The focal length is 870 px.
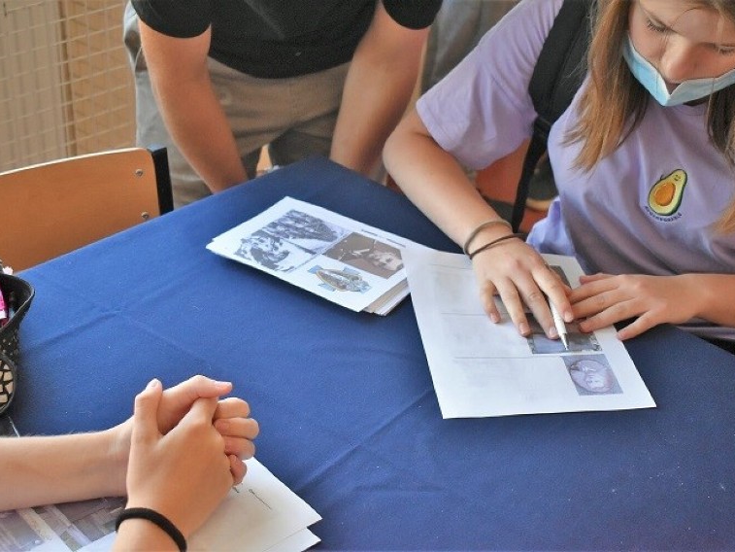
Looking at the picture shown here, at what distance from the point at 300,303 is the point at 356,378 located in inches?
6.2

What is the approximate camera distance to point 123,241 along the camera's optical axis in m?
1.21

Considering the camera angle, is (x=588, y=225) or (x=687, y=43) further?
(x=588, y=225)

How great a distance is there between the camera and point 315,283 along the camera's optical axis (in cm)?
115

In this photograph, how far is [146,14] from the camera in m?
1.38

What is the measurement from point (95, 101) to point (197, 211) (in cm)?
138

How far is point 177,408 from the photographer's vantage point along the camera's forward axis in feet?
2.89

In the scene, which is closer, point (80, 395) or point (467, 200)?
point (80, 395)

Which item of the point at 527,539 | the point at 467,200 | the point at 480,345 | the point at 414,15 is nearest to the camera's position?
the point at 527,539

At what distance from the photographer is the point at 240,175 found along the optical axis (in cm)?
169

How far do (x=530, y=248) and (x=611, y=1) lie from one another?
13.8 inches

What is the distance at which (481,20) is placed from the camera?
244 centimetres

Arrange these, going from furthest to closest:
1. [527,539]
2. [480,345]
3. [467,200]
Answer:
[467,200], [480,345], [527,539]

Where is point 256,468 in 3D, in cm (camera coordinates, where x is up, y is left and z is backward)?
(-19, 11, -88)

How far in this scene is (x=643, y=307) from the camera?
1122 mm

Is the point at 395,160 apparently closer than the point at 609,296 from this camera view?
No

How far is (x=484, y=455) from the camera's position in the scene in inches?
36.2

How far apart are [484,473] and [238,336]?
1.13 ft

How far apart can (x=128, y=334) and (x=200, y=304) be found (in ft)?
0.33

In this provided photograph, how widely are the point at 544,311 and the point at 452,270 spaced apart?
15cm

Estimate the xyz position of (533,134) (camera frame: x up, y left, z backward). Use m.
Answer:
(0.23, -0.27, -1.42)

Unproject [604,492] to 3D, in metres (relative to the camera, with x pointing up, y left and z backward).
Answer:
(-0.22, -0.24, -0.89)

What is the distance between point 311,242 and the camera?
1.23 metres
